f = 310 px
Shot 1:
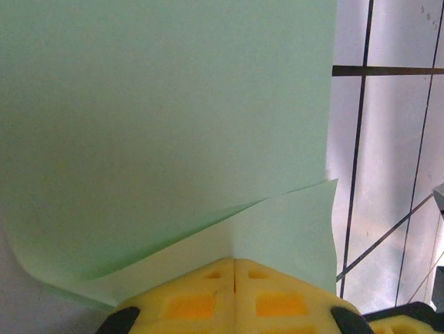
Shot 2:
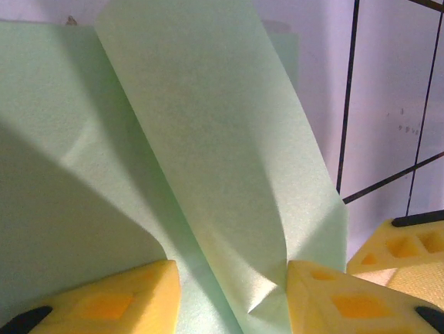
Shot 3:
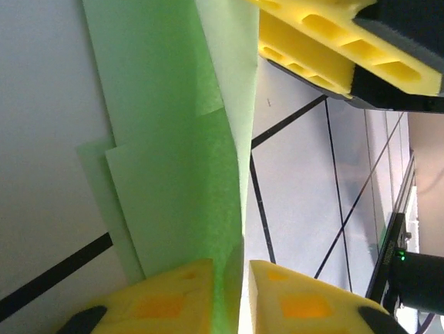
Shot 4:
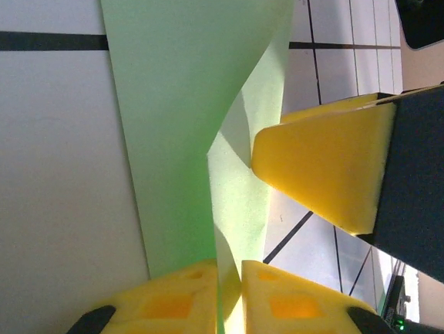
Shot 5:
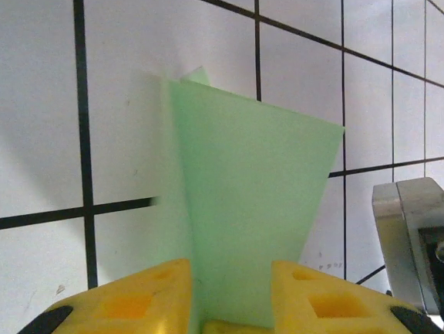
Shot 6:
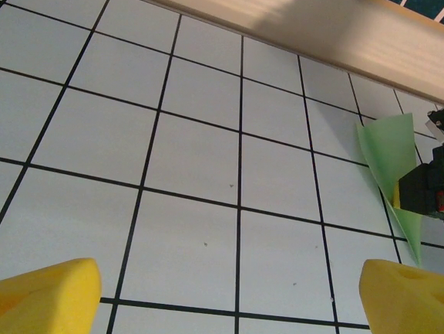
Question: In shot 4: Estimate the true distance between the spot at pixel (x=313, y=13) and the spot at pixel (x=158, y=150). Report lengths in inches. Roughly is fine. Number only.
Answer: 6

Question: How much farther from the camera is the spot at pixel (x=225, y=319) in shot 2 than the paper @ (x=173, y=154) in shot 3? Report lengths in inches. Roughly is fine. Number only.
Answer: 1

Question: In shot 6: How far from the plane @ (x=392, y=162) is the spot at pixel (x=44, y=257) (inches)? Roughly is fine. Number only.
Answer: 16

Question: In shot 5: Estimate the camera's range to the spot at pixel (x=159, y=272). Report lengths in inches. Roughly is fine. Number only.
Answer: 3

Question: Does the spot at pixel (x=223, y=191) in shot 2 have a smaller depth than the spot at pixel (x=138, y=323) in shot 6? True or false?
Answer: True

